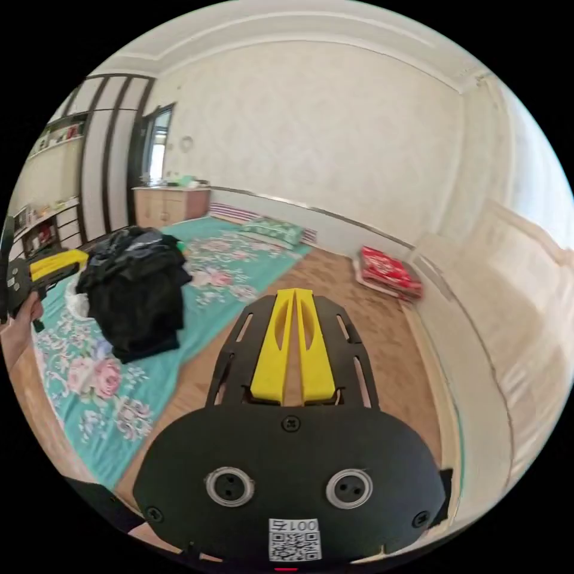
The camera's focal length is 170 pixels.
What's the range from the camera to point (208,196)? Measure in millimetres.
2303 mm
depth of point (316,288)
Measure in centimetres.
129.5 cm
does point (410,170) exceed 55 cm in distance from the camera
yes
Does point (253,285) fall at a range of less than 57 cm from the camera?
no
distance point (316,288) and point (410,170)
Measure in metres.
1.904 m
